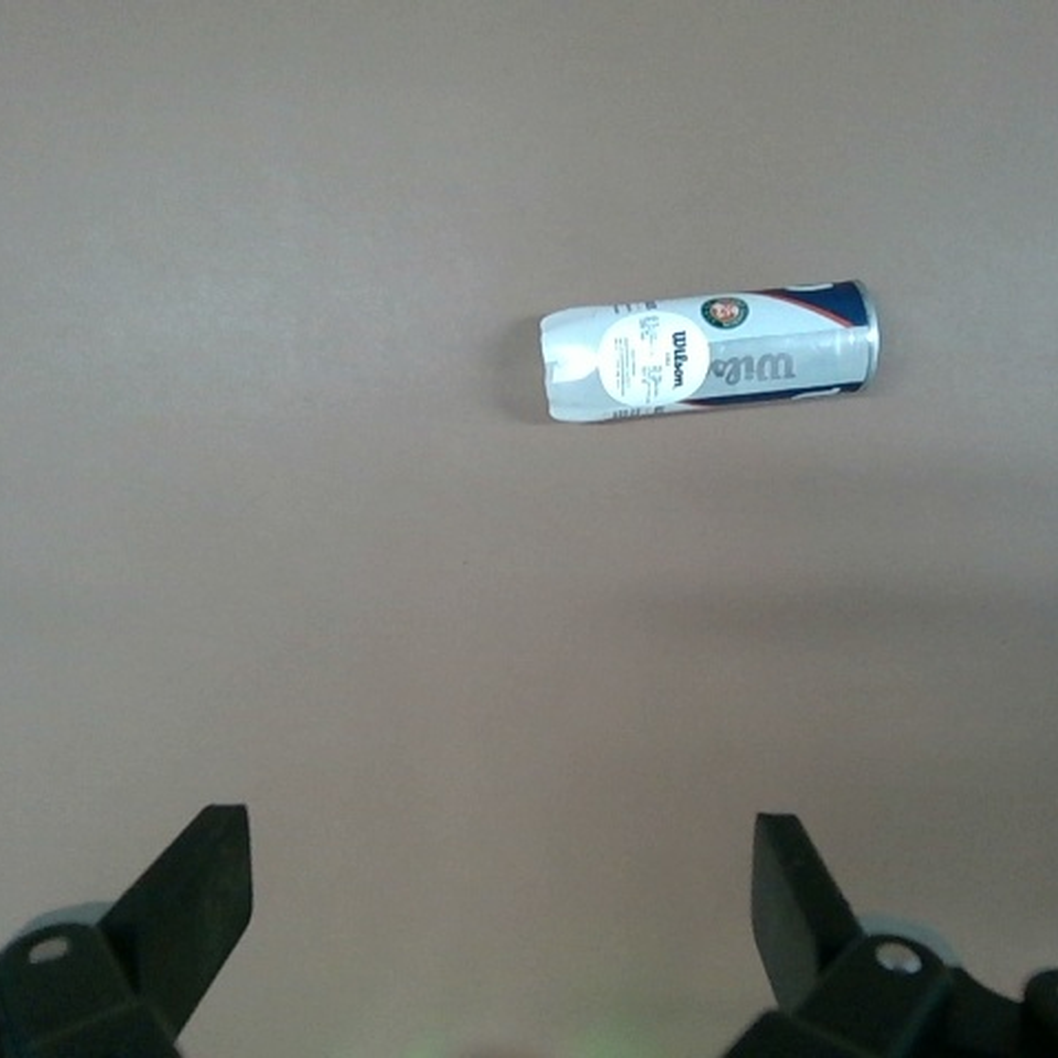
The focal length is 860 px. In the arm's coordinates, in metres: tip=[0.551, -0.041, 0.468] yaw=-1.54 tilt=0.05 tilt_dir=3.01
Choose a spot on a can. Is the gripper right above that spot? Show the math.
Can: at (787, 342)
Spot straight below the gripper: (549, 534)
Offset right in the picture ≈ 0.154 m
Offset up in the picture ≈ 0.129 m
Picture right, in the arm's axes = (cos(yaw), sin(yaw)) = (cos(-1.54), sin(-1.54)) = (0.031, -1.000)
Picture up, in the arm's axes = (-sin(yaw), cos(yaw)) = (1.000, 0.031)
Move = offset right × picture right + offset up × picture up = 0.154 × (0.031, -1.000) + 0.129 × (1.000, 0.031) = (0.134, -0.150) m
Goal = tip + move = (0.551, -0.041) + (0.134, -0.150) = (0.685, -0.191) m
Length of the move = √(0.134² + (-0.150)²) = 0.201 m
Lined up (within 0.02 m)? 0.201 ≥ 0.02, so no
